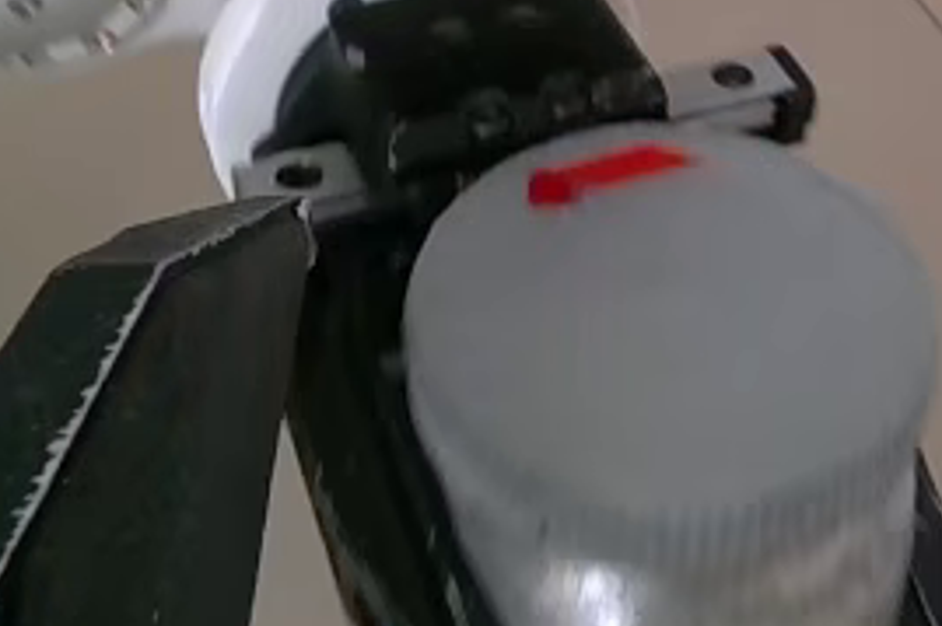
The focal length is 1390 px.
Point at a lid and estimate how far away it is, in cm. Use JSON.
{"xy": [667, 330], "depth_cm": 12.1}
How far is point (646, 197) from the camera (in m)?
0.136
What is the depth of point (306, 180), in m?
0.165
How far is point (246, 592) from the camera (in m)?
0.086
